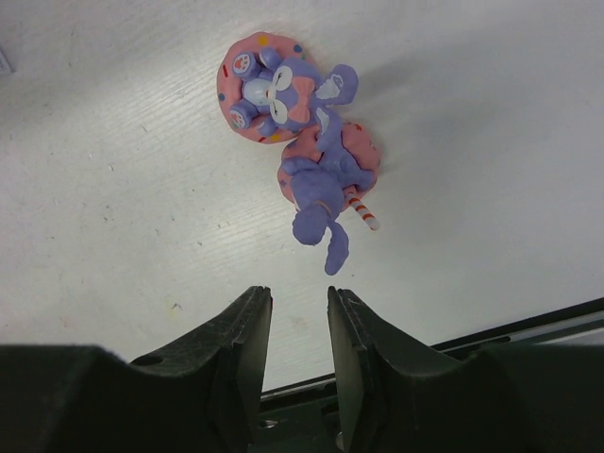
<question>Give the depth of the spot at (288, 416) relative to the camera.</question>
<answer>33.4 centimetres</answer>
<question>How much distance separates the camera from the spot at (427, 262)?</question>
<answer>26.8 centimetres</answer>
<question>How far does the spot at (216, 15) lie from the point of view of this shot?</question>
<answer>21.8 centimetres</answer>
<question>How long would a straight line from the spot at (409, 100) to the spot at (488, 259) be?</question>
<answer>12.6 centimetres</answer>
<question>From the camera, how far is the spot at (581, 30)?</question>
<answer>20.8 centimetres</answer>
